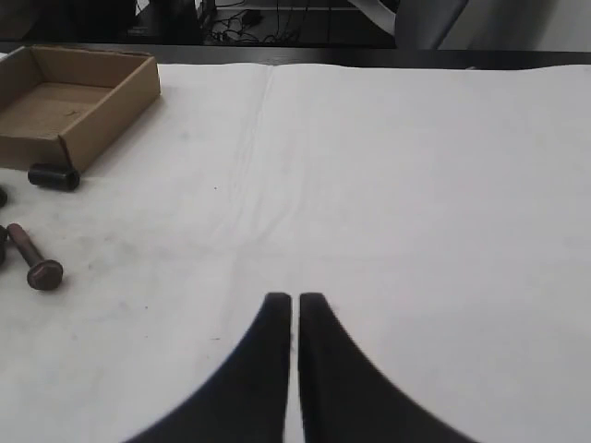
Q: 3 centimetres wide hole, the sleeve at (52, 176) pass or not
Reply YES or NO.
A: YES.
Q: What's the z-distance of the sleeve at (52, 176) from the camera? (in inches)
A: 13.8 inches.
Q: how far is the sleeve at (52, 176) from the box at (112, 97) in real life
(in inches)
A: 3.6 inches.
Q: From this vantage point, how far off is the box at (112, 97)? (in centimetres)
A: 39.9 centimetres.
